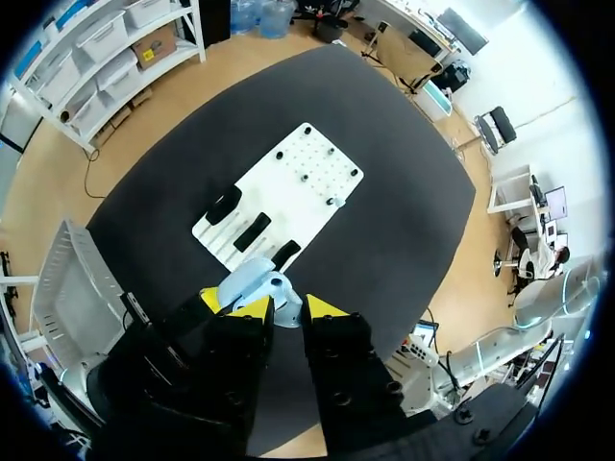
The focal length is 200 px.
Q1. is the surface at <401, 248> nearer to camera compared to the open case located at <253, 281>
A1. no

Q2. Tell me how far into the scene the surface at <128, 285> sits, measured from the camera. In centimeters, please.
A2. 26.8 cm

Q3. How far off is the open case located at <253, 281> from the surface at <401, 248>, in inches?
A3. 14.1 in

